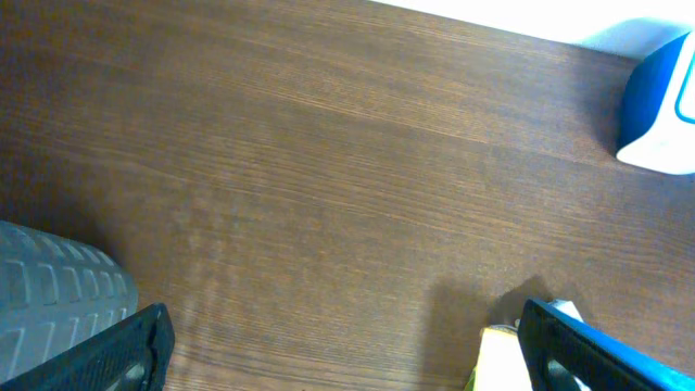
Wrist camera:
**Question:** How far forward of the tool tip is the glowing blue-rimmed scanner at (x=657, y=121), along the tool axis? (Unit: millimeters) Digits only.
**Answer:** 270

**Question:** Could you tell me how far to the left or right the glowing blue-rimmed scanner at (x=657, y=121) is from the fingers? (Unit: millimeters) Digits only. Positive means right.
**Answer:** 302

